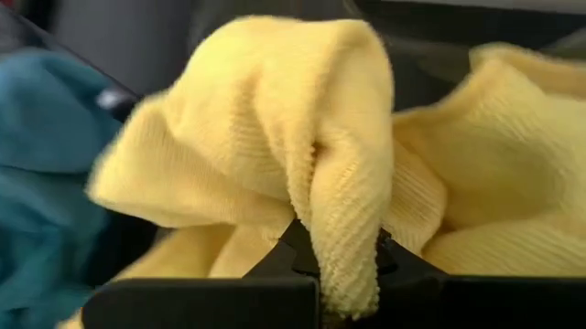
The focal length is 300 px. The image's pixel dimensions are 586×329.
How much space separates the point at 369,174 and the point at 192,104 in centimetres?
5.6

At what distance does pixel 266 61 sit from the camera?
0.082 metres

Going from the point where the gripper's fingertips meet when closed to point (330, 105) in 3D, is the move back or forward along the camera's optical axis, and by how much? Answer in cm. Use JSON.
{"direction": "back", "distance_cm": 3.5}

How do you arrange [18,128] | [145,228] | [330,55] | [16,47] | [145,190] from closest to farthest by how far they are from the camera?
[330,55], [145,190], [18,128], [145,228], [16,47]

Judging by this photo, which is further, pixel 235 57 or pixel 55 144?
pixel 55 144

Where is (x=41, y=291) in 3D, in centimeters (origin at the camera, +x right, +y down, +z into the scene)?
(-16.5, 8.0, 19.1)

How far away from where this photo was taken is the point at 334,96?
7.5cm

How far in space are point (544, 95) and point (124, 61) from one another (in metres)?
0.310

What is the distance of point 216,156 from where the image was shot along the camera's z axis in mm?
85

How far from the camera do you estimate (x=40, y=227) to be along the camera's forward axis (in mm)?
189

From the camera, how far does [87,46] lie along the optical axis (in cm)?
29.7

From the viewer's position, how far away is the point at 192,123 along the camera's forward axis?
0.088 m

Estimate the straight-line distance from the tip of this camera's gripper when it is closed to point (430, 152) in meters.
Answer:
0.049

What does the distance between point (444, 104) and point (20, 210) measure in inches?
9.27

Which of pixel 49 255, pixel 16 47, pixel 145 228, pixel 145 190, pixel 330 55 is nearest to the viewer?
pixel 330 55

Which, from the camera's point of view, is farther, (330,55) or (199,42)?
(199,42)

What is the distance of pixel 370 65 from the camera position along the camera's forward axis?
8.1cm

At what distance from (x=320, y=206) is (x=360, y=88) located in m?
0.032

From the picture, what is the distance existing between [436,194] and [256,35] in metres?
0.087

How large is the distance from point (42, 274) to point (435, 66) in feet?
0.932

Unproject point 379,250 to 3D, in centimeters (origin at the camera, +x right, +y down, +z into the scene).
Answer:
(1.9, 1.9, 6.9)

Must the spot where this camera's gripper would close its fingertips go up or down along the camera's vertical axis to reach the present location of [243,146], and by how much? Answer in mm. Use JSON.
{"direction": "up", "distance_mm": 25}

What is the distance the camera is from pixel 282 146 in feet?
0.260

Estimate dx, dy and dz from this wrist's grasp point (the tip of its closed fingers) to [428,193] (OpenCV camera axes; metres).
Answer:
(0.042, -0.009, 0.005)

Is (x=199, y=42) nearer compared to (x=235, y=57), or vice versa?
(x=235, y=57)

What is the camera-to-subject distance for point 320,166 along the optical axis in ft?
0.240

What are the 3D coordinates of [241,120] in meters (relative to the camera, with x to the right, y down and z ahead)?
(-0.015, -0.013, 0.081)
